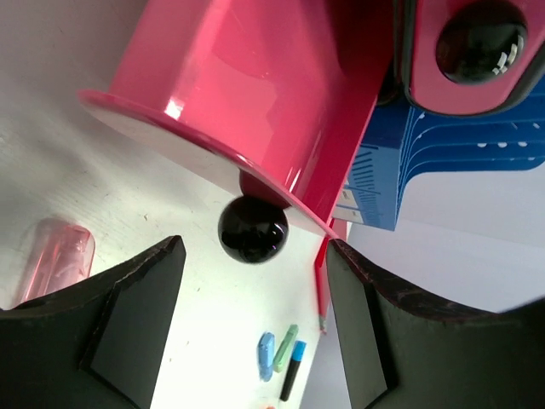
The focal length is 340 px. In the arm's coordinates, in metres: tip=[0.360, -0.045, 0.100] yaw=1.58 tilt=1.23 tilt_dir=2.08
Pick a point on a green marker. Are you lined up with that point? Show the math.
Green marker: at (283, 355)
Spot straight below the gripper: (254, 245)
Offset right in the picture ≈ 0.248 m
Offset up in the picture ≈ -0.349 m
Picture right, in the arm's axes = (cos(yaw), sin(yaw)) = (cos(1.58), sin(1.58)) = (-0.009, 1.000)
Picture up, in the arm's axes = (-sin(yaw), cos(yaw)) = (-1.000, -0.009)
Move = offset right · picture right + offset up · picture up = 0.248 · (-0.009, 1.000) + (-0.349) · (-1.000, -0.009) = (0.347, 0.251) m
Target = tip + move = (0.360, -0.045) + (0.347, 0.251) = (0.707, 0.206) m
Distance to move = √(0.347² + 0.251²) = 0.428 m
Lined up (within 0.02 m)? 0.428 ≥ 0.02, so no
